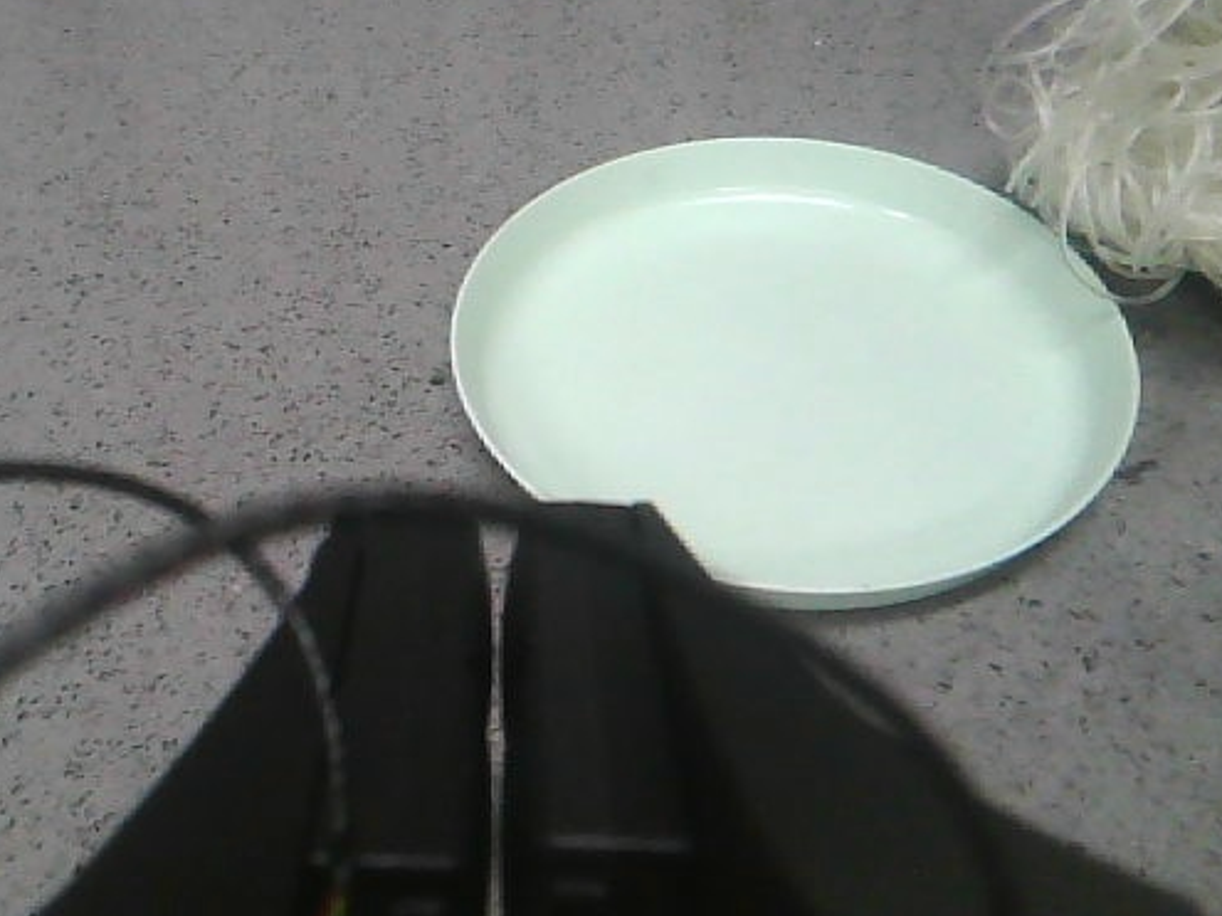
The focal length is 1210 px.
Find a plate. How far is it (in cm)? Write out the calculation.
Position in the image: (813, 349)
Endpoints: (502, 225), (1093, 493)
Apparent span = √((1093 − 502)² + (493 − 225)²) = 649 px
Physical span ≈ 18.0 cm
Distance = focal length × physical span / apparent span = 1210 × 18.0 / 649 = 33.6 cm
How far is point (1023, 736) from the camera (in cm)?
26.3
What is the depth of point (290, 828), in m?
0.068
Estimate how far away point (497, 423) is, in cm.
32.7
